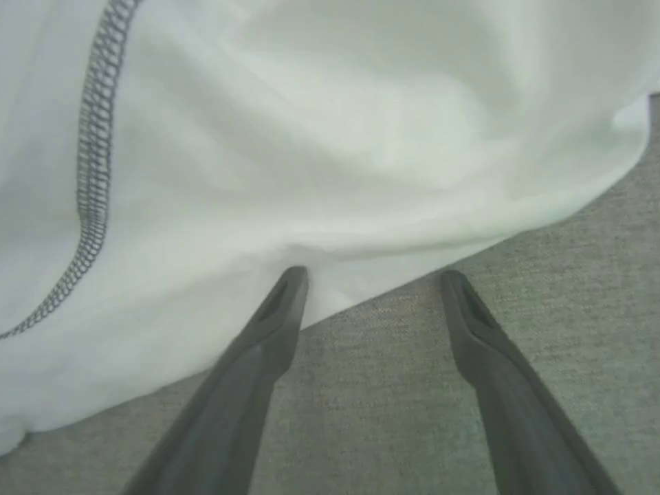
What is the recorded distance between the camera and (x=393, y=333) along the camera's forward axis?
0.104 meters

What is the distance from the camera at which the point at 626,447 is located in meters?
0.086

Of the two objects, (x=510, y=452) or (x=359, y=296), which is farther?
(x=359, y=296)

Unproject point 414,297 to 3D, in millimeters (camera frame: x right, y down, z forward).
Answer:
(27, 16, 105)

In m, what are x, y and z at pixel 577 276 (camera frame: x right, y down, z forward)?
(0.072, 0.009, 0.092)

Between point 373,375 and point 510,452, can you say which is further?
point 373,375

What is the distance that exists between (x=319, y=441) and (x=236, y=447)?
1.86 inches

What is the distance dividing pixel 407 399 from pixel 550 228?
0.221 ft

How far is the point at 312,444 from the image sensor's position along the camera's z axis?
0.107 meters

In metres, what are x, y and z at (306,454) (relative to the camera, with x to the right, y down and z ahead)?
(-0.007, 0.066, 0.108)

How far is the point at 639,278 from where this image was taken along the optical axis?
0.288 feet

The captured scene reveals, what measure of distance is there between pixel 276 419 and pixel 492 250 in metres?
0.087

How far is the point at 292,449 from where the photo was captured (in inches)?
4.31

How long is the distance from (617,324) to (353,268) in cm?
7.8

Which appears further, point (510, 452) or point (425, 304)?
point (425, 304)

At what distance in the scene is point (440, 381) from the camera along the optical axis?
3.91 inches

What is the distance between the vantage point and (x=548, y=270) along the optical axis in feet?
0.311

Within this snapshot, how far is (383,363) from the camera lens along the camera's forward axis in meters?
0.104

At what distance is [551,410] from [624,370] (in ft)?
0.163

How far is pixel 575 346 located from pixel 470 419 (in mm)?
37

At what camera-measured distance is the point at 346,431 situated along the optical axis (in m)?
0.104
